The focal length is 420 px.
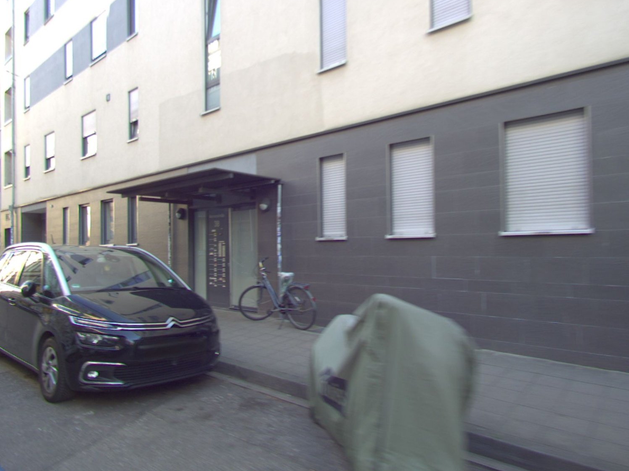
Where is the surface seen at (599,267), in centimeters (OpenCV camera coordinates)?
(314, 35, 471)

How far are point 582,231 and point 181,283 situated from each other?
483 centimetres

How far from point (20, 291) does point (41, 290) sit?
280mm

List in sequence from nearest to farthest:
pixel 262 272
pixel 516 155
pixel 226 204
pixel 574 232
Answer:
pixel 574 232 < pixel 516 155 < pixel 262 272 < pixel 226 204

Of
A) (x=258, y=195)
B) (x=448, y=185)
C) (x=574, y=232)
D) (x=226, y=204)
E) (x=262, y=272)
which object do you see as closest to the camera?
(x=574, y=232)

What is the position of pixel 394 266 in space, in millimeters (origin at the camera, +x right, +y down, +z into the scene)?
(1195, 450, 6300)

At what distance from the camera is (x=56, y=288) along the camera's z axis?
4.30 metres

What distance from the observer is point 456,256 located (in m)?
5.72

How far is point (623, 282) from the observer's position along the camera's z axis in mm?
4549

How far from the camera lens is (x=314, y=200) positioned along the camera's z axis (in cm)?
726

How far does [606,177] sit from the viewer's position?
4.70 m

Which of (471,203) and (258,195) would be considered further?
(258,195)

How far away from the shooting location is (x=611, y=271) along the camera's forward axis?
466cm

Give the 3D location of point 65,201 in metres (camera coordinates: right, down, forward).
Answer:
(-8.82, -1.17, 14.62)

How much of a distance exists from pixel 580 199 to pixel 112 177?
11.8 m

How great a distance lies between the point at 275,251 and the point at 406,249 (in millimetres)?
2710

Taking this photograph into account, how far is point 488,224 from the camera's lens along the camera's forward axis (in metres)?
5.45

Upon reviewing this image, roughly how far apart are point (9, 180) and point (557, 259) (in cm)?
2297

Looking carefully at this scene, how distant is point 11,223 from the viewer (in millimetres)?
18206

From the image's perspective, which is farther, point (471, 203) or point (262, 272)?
point (262, 272)

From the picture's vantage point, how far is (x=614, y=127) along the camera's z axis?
4614mm

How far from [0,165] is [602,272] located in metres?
25.5

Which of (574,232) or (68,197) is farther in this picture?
(68,197)
